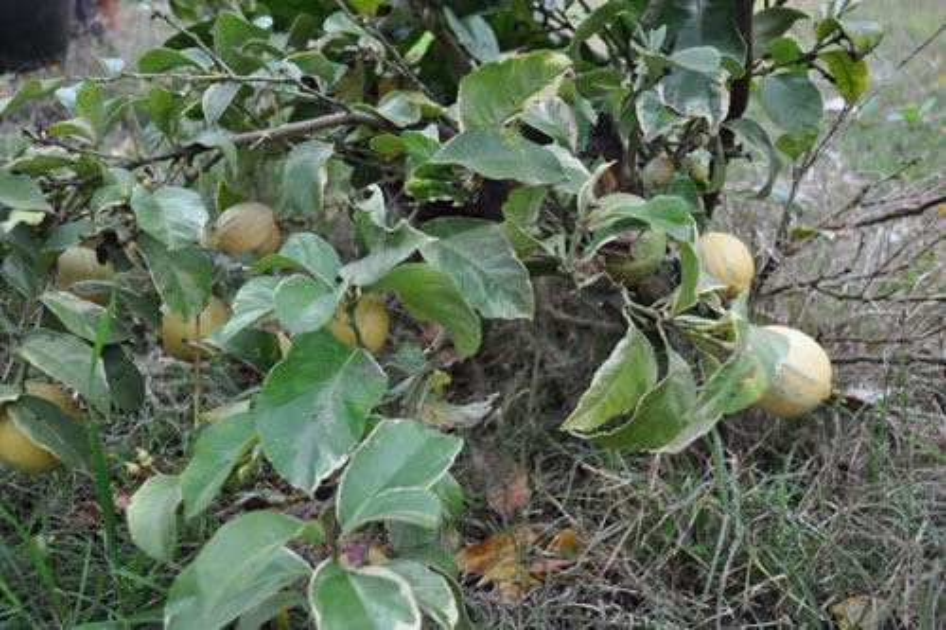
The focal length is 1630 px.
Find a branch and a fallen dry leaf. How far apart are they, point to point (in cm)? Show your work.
Branch: pixel (250, 139), depth ≈ 117.2 cm
Fallen dry leaf: pixel (519, 559), depth ≈ 121.1 cm
Gap in the image plane ≈ 36.4 cm
Depth gap = 121.1 - 117.2 = 3.9 cm
Straight-line distance = √(gap in the image plane² + depth gap²) = √(36.4² + 3.9²) = 36.6 cm
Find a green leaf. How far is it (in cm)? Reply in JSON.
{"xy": [316, 407], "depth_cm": 92.4}
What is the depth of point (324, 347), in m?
0.953
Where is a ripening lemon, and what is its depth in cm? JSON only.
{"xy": [797, 377], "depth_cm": 114.1}
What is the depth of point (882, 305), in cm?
143.0
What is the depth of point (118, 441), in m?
1.361
